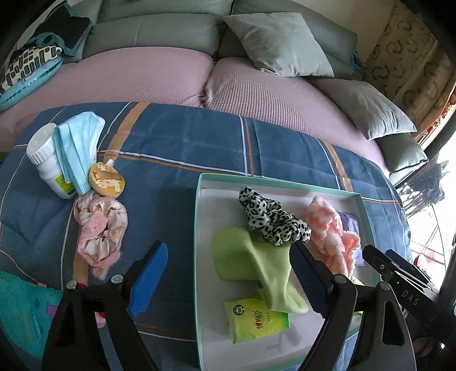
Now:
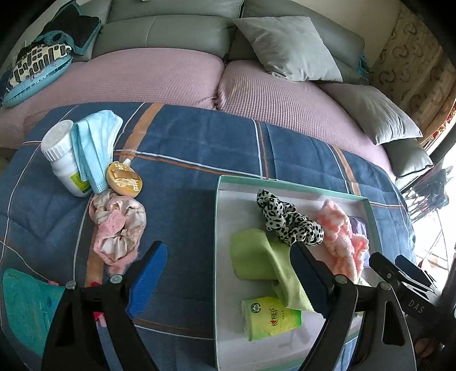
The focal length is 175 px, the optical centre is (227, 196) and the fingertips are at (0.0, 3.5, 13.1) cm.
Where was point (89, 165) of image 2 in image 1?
[71, 167]
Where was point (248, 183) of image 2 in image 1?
[231, 181]
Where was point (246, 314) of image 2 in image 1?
[229, 316]
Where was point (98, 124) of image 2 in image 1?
[79, 126]
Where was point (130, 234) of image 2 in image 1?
[111, 235]
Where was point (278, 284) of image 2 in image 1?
[261, 285]
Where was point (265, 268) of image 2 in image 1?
[248, 268]
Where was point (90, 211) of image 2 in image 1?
[74, 213]
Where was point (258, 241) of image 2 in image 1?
[240, 240]
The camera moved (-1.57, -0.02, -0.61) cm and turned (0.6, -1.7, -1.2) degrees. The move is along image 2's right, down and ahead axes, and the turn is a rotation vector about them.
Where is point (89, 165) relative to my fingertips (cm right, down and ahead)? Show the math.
Match in image 1: (71, 167)
Lens distortion: too large to triangulate
Depth by eye ≈ 14.3 cm
Right of the camera ≈ -14.9 cm
Down from the camera ≈ -3.3 cm
Offset = (right, down, depth) − fingertips = (-14.9, -3.3, 14.3) − (0.0, 3.5, 13.1) = (-14.9, -6.8, 1.2) cm
If I closed now, would that point be between the fingertips? no
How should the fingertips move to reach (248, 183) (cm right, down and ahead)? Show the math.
Match in image 1: (231, 181)
Lens distortion: small
Without the rotation = (231, 181) rotated by (-0.6, 1.7, 1.2) degrees = (236, 183)
Disparity in x = 236 − 248 = -12 px
Pixels from centre = 236 − 227 = 9 px
Depth = (focal length × move right − pixels from centre × move ahead) / disparity = (175 × (-1.57) − 9 × (-0.61)) / (-12) = (-274.75 − (-5.49)) / (-12) = -269.26 / (-12) = 22.4 cm
Right of the camera = (x − centre x) × depth / focal length = (248 − 227) × 22.4 / 175 = 2.7 cm
Down from the camera = (y − centre y) × depth / focal length = (183 − 196) × 22.4 / 175 = -1.7 cm
Offset = (right, down, depth) − fingertips = (2.7, -1.7, 22.4) − (0.0, 3.5, 13.1) = (2.7, -5.2, 9.3) cm
If I closed now, would that point be between the fingertips? no
